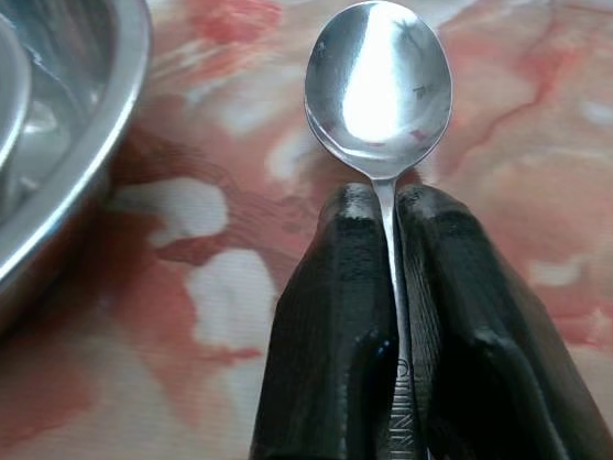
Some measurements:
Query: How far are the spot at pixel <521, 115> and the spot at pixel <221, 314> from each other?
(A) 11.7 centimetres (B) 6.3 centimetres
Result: (A)
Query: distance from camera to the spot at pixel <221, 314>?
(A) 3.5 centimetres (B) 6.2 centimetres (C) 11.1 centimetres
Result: (C)
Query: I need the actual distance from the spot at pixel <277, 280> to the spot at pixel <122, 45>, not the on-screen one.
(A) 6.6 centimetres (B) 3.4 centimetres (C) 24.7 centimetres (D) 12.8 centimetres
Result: (A)
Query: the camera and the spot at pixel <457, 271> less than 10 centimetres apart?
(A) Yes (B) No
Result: (A)
